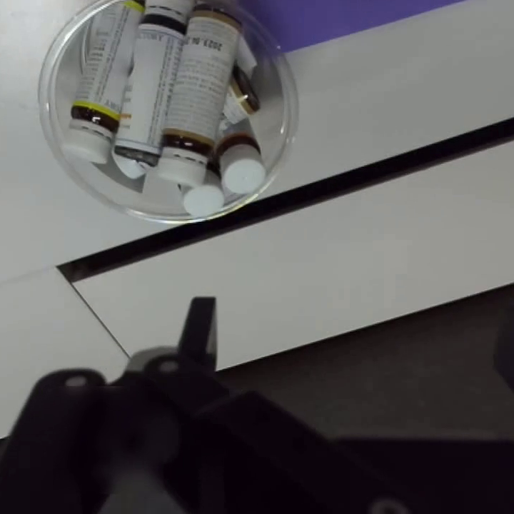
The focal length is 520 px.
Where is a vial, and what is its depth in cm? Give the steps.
Pixel: (161, 29)
Endpoints: (132, 73), (173, 83)
Span in the image = sqrt((173 - 132)^2 + (83 - 73)^2) = 42 px
Physical span: about 1.8 cm
Distance = focal length * physical span / span in the image = 520 * 1.8 / 42 = 22.3 cm
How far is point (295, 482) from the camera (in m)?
0.076
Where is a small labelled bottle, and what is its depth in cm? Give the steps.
Pixel: (107, 66)
Endpoints: (82, 72), (126, 83)
Span in the image = sqrt((126 - 82)^2 + (83 - 72)^2) = 45 px
Physical span: about 2.0 cm
Distance = focal length * physical span / span in the image = 520 * 2.0 / 45 = 23.1 cm
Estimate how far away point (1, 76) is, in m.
0.288
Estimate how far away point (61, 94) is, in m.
0.247
